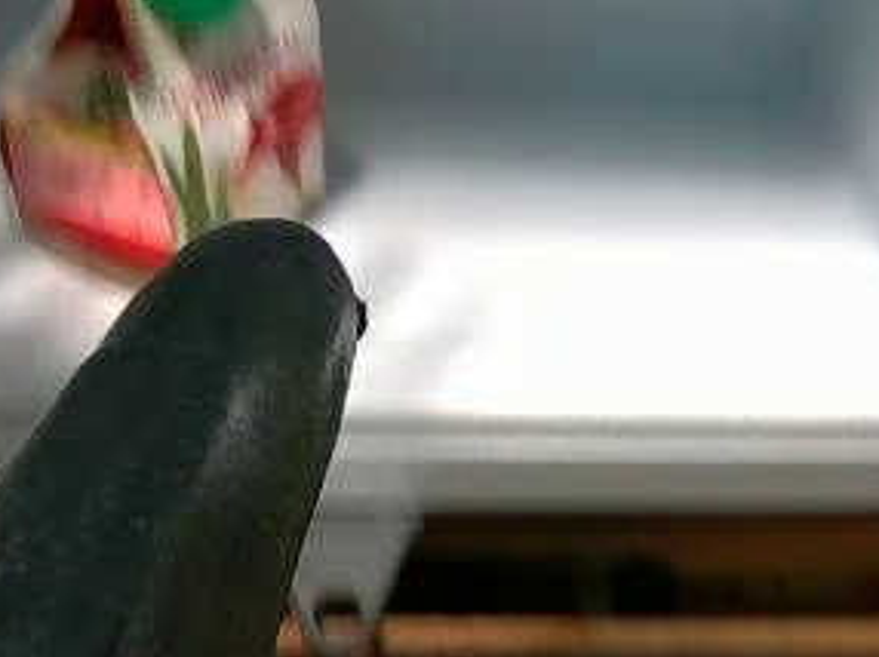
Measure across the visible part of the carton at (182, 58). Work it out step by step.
Real span ≈ 8.5 cm
Endpoints: (0, 75), (322, 46)
Apparent span = √((322 - 0)² + (75 - 46)²) = 323 px
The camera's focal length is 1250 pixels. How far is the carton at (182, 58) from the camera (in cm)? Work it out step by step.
Depth = focal length · real span / apparent span = 1250 · 8.5 / 323 = 32.9 cm
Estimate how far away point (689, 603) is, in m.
0.348
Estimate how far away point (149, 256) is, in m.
0.338
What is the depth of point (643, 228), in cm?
40.4
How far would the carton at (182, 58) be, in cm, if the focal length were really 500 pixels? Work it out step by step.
Depth = focal length · real span / apparent span = 500 · 8.5 / 323 = 13.2 cm
